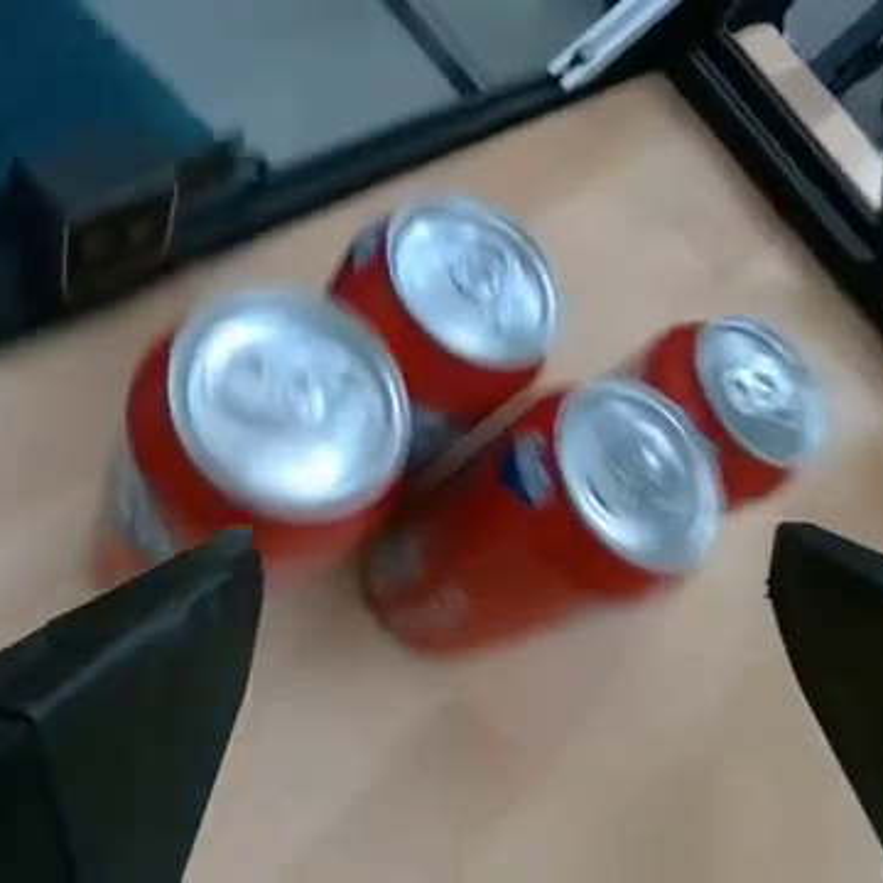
With respect to the fingers, the red soda can at [266, 437] is located on the left.
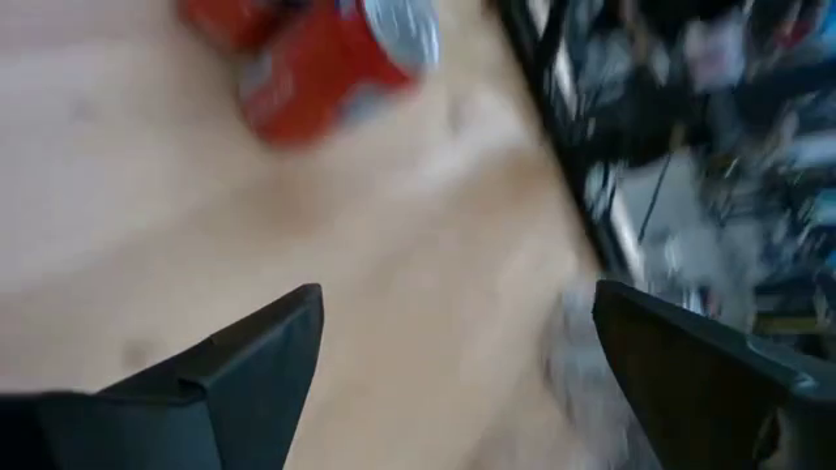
With respect to the fingers, the can at [353, 54] is located on the left.
